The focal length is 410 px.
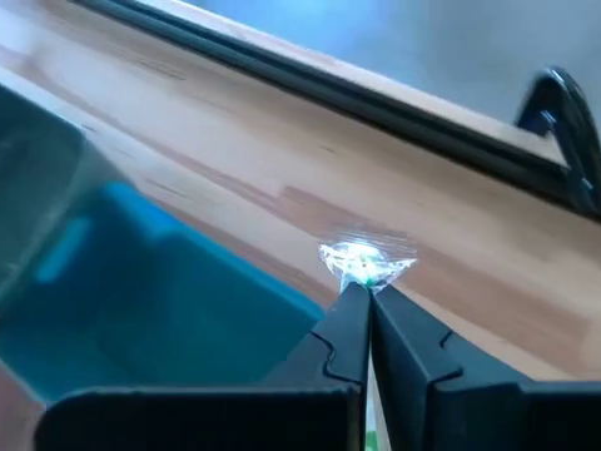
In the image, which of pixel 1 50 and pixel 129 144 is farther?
pixel 1 50

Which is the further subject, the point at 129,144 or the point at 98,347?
the point at 129,144

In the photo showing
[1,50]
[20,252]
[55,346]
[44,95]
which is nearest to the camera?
[55,346]

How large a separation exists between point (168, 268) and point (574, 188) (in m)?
0.29

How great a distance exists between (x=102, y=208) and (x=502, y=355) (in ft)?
0.92

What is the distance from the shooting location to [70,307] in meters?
0.30

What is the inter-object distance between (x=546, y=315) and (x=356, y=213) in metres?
0.14

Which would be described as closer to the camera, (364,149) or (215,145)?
(364,149)

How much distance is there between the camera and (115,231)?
0.31 metres

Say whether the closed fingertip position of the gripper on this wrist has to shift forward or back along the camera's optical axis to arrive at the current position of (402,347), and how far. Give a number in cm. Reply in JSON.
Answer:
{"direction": "back", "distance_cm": 3.8}

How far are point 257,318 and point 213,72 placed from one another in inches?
8.80

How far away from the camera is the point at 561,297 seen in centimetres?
24.4

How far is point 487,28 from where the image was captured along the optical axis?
3.519 ft

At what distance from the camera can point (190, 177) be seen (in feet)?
1.13

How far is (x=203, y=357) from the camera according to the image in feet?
0.97

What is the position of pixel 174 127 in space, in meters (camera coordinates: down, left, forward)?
(-0.086, 0.109, 0.365)

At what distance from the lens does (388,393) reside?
81 millimetres

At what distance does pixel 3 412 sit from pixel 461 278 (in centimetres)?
32.3

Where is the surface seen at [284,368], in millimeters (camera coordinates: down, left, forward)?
(22, 2, 62)

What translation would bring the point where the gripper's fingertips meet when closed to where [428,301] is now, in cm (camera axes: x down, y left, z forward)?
(3.2, -6.6, 15.8)

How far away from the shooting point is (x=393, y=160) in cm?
30.1

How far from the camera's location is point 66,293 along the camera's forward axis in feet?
0.97

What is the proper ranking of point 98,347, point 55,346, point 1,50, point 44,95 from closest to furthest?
point 55,346, point 98,347, point 44,95, point 1,50

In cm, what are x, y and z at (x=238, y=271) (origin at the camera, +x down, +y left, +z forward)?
(3.4, 4.5, 30.7)

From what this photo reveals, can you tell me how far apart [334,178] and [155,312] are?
0.554 ft

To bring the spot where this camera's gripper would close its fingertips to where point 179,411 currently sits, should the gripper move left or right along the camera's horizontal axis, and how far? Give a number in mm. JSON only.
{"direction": "left", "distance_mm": 30}

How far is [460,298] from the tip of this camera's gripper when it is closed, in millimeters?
178
